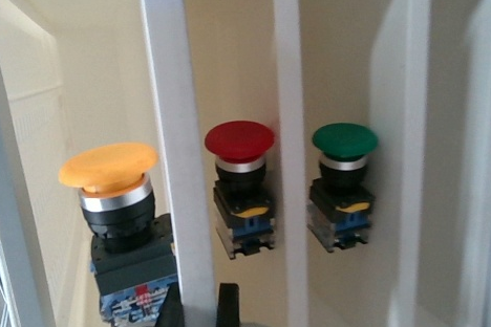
Measured against the red-capped button near (240, 142), does the orange-yellow button near (110, 169) sit left or right in the frame?
=> left
To get to the orange-yellow button near (110, 169), must the green-capped button near (341, 142) move right or left in the picture?
=> left
Is the green-capped button near (341, 142) more than 90 millimeters wide? Yes or no?
=> no
